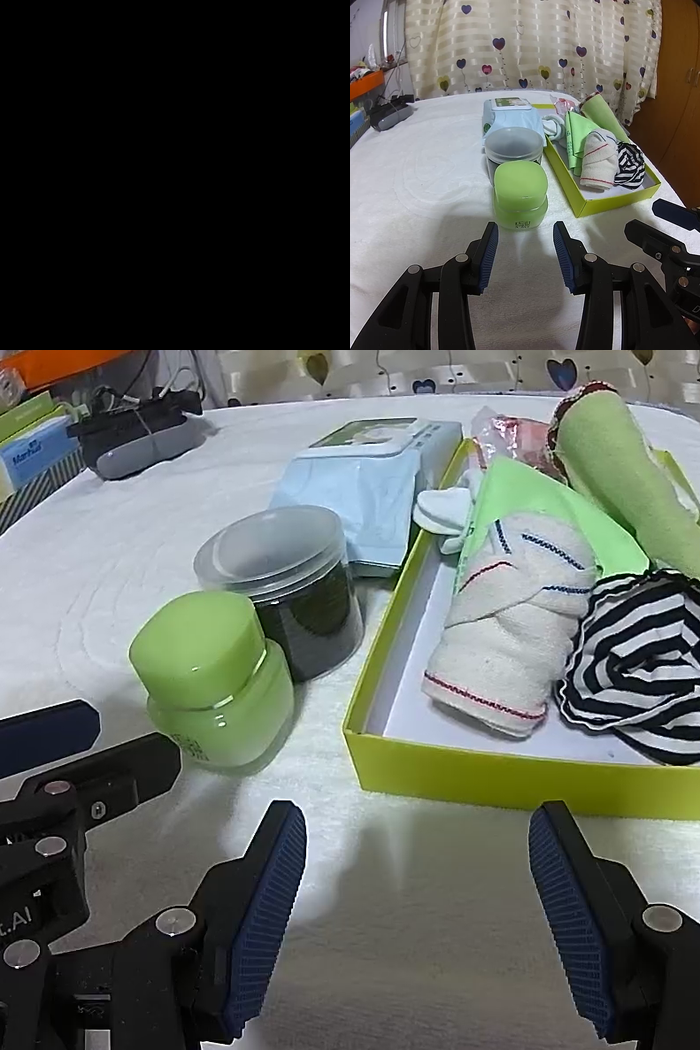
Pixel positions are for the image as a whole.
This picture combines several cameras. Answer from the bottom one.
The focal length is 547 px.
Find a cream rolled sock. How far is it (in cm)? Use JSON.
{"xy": [512, 633], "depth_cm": 17.7}
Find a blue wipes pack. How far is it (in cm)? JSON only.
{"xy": [361, 483], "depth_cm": 26.9}
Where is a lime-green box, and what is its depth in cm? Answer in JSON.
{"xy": [549, 782], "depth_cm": 17.0}
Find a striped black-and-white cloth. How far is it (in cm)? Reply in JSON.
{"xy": [663, 667], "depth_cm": 17.7}
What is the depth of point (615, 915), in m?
0.078
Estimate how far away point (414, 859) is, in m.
0.177
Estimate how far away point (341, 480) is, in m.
0.270
